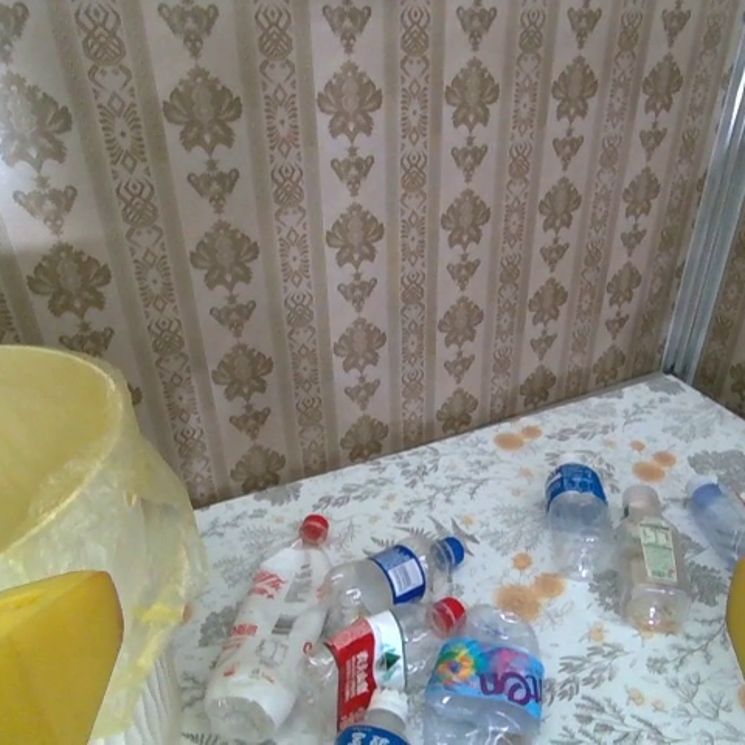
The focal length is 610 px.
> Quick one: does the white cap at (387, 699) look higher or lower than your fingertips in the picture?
Lower
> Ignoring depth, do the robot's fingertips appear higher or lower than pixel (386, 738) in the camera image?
Higher
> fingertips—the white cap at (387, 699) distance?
Approx. 432 millimetres
